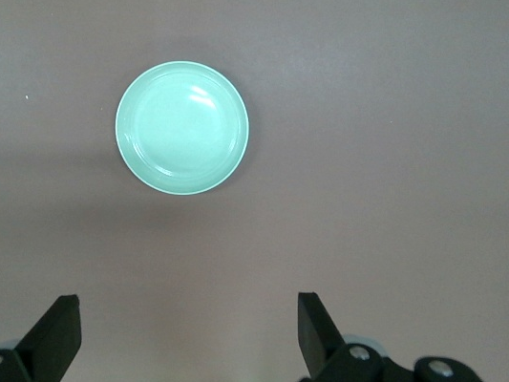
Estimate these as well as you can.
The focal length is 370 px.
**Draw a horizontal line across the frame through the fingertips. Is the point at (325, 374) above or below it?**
below

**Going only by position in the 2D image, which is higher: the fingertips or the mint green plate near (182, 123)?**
the mint green plate near (182, 123)

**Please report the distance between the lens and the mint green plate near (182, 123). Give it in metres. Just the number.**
0.567

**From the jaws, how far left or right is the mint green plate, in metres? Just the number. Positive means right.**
-0.032

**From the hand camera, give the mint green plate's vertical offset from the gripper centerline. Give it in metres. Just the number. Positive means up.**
+0.077

